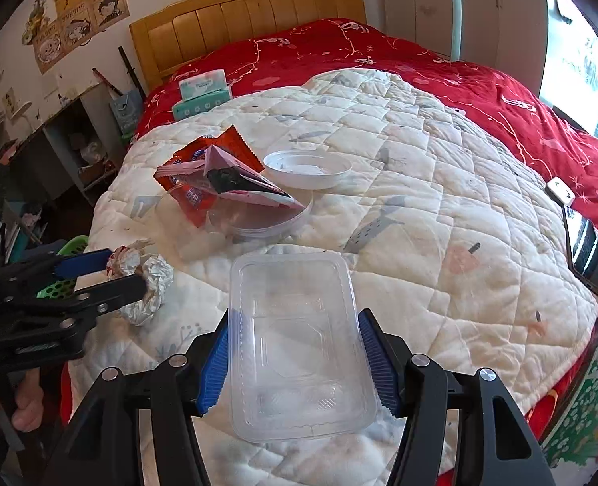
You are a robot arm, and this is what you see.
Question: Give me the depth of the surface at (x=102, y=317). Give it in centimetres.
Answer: Its depth is about 17.3 centimetres.

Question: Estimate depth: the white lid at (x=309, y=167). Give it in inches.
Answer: About 11.2 inches from the camera.

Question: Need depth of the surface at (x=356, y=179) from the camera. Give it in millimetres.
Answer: Estimated at 265 millimetres.

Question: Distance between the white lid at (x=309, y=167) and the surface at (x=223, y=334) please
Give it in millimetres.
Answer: Looks like 234 millimetres.

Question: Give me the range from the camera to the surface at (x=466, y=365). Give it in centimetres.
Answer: 12.3 centimetres from the camera.

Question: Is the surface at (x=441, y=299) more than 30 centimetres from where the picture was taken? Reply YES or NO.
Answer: NO

